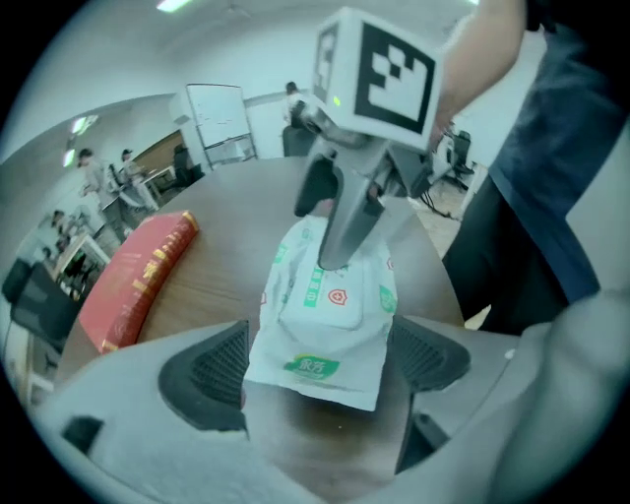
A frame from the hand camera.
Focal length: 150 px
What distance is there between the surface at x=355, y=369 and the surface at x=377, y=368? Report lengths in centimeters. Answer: They're about 1.8 centimeters apart.
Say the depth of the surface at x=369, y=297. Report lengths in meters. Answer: The camera is 0.131 meters from the surface at x=369, y=297.
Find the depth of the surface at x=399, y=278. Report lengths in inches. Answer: I'd say 7.1 inches.
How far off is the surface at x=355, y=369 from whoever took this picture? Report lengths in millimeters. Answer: Somewhere near 91 millimeters.
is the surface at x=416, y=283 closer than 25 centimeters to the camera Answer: yes
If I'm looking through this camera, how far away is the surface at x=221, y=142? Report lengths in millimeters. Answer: It's roughly 1770 millimeters from the lens.
